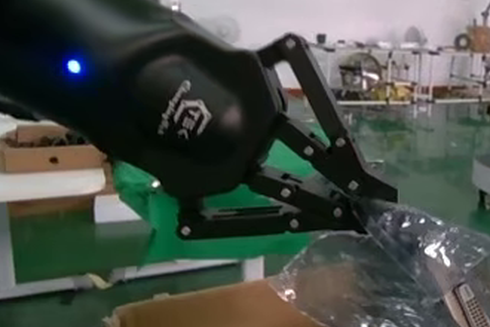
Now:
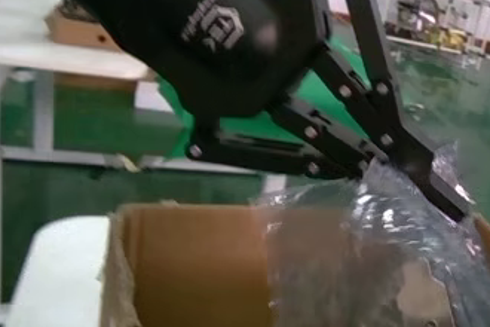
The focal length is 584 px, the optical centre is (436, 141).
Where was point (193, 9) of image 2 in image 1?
[165, 107]
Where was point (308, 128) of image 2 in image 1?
[283, 190]
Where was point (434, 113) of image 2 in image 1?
[396, 167]
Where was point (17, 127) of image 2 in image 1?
out of view
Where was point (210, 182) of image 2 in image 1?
[185, 280]
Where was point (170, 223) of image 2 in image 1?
[165, 315]
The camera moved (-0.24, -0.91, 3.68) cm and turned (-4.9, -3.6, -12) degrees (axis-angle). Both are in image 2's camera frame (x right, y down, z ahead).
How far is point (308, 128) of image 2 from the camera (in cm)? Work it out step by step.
Match in image 1: (283, 190)
Lens distortion: small
With the camera's turn undone = (283, 190) rotated by (4.9, 3.6, 12) degrees = (320, 111)
Parallax in y = 111 − 128 = -17 px
Pixels from centre = 111 − 141 = -30 px
Depth = (focal length × move down − pixels from centre × move ahead) / parallax = (584 × (-0.91) − (-30) × 3.68) / (-17) = (-531.44 − (-110.4)) / (-17) = -421.04 / (-17) = 24.8 cm
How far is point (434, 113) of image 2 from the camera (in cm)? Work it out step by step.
Match in image 1: (396, 167)
Lens distortion: small
With the camera's turn undone = (396, 167) rotated by (4.9, 3.6, 12) degrees = (433, 112)
Parallax in x = 433 − 434 = -1 px, too small to triangulate
Depth by eye ≈ 417.0 cm
